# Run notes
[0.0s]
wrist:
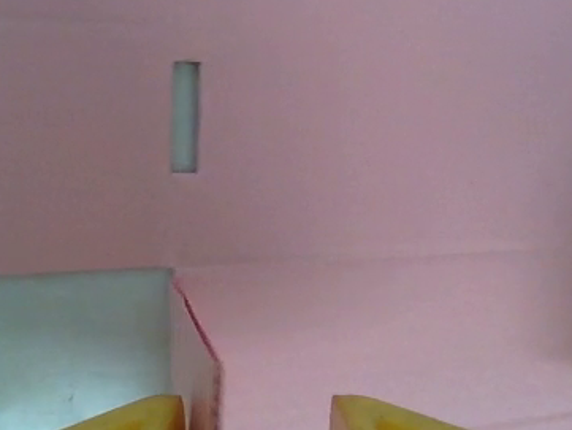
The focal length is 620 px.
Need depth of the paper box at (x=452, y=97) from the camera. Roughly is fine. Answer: From the viewpoint of this photo, the paper box at (x=452, y=97) is 13 centimetres away.
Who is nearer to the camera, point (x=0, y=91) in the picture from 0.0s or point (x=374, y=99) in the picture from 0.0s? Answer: Of point (x=0, y=91) in the picture from 0.0s and point (x=374, y=99) in the picture from 0.0s, nearest the camera position is point (x=0, y=91) in the picture from 0.0s.
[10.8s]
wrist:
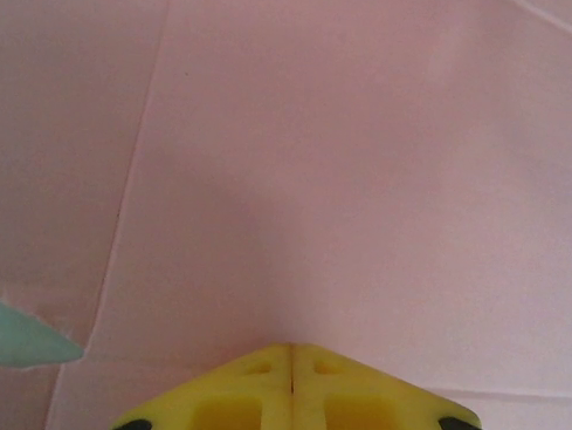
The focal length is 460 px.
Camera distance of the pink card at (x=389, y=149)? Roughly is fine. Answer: The camera depth at the pink card at (x=389, y=149) is 10 centimetres.
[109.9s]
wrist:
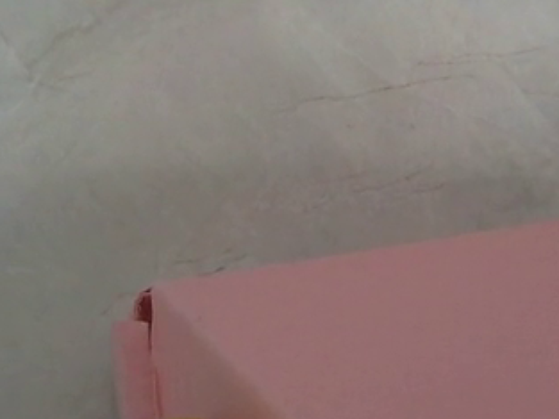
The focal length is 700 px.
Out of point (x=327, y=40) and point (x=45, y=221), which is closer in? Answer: Of point (x=45, y=221) and point (x=327, y=40), the one nearer the lens is point (x=45, y=221).
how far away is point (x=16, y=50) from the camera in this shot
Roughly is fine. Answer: From the lens, point (x=16, y=50) is about 20 centimetres away.
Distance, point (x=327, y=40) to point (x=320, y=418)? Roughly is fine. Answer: A string stretched from point (x=327, y=40) to point (x=320, y=418) would measure 17 centimetres.
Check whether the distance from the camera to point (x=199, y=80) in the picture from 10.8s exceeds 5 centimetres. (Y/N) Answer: Y
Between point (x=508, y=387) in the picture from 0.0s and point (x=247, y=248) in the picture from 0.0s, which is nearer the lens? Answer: Between point (x=508, y=387) in the picture from 0.0s and point (x=247, y=248) in the picture from 0.0s, the nearer to the camera turns out to be point (x=247, y=248) in the picture from 0.0s.
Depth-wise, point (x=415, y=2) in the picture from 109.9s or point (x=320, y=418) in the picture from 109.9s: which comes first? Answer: Comparing how far point (x=415, y=2) in the picture from 109.9s and point (x=320, y=418) in the picture from 109.9s are from the camera, the nearer is point (x=320, y=418) in the picture from 109.9s.
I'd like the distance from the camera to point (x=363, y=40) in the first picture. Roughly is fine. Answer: Point (x=363, y=40) in the first picture is at a depth of 12 centimetres.
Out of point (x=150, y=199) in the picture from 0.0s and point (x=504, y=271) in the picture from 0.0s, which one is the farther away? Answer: From the camera's viewpoint, the farther of point (x=150, y=199) in the picture from 0.0s and point (x=504, y=271) in the picture from 0.0s is point (x=504, y=271) in the picture from 0.0s.
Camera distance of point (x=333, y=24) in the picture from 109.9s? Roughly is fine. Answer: Point (x=333, y=24) in the picture from 109.9s lies at roughly 23 centimetres from the camera.
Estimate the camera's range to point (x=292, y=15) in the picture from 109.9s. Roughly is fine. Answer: The distance between the lens and point (x=292, y=15) in the picture from 109.9s is 23 centimetres.
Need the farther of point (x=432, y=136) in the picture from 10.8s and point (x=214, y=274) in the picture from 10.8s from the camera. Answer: For point (x=432, y=136) in the picture from 10.8s versus point (x=214, y=274) in the picture from 10.8s, the deeper object is point (x=432, y=136) in the picture from 10.8s.
